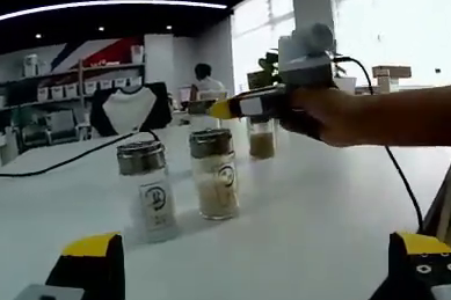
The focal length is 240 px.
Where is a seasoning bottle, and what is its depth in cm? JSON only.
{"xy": [212, 154], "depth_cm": 22.8}
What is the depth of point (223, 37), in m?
4.586
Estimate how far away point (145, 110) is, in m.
1.193
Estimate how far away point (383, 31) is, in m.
2.125
